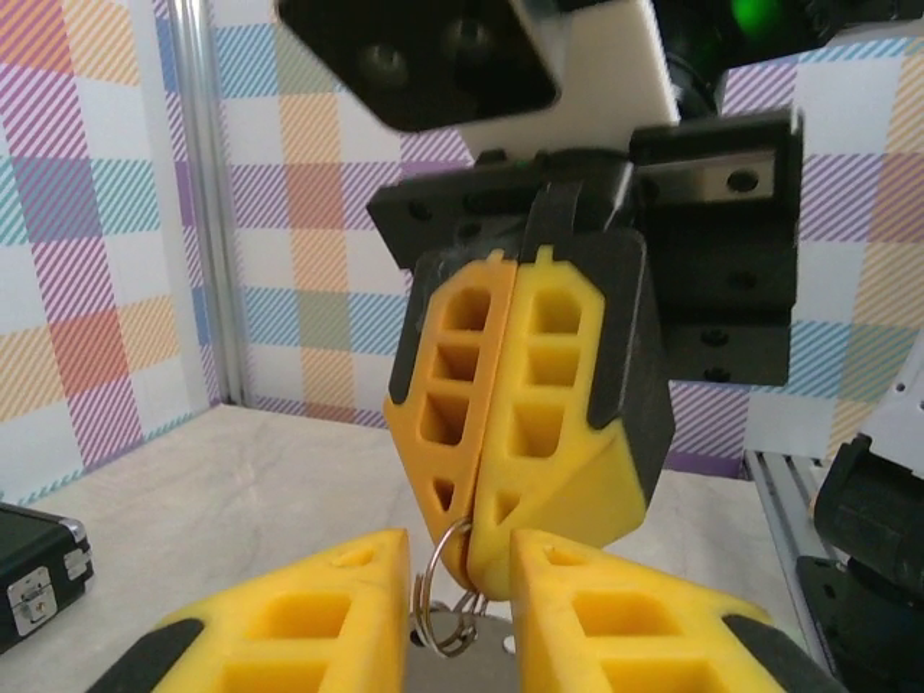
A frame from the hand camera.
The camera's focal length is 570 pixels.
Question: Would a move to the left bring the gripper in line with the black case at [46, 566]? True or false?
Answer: True

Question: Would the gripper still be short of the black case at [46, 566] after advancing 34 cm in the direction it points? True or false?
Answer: False

